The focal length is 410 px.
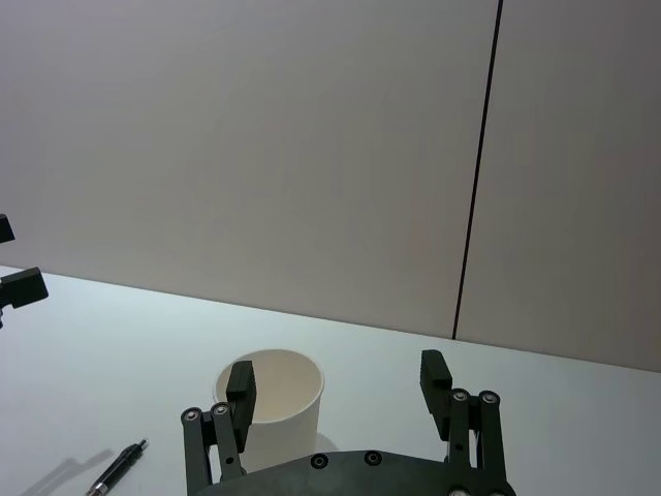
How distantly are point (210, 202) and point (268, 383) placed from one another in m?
0.35

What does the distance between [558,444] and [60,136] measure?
862 mm

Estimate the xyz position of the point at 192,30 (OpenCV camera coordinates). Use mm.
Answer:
(-193, -300, 555)

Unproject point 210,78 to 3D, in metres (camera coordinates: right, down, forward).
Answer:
(-0.174, -0.242, 0.574)

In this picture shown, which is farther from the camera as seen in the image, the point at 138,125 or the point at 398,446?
the point at 138,125

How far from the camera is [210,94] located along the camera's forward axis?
22.98 inches

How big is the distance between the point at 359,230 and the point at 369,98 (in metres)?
0.19

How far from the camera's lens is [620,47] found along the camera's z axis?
445mm

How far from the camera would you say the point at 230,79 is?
22.36 inches

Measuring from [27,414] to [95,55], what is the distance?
504 mm

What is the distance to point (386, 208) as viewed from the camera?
0.58 m

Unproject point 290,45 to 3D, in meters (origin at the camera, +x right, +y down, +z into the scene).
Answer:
(-0.055, -0.266, 0.532)

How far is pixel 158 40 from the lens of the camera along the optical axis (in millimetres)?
572

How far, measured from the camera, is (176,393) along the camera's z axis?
50.9cm

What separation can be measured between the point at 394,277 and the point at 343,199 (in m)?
0.14

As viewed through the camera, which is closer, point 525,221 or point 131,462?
point 131,462

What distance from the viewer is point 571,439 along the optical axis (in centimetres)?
47.7

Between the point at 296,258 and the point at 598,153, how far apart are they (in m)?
0.44

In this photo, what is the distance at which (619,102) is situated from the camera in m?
0.47

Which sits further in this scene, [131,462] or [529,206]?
[529,206]

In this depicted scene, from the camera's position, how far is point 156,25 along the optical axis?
1.852 feet
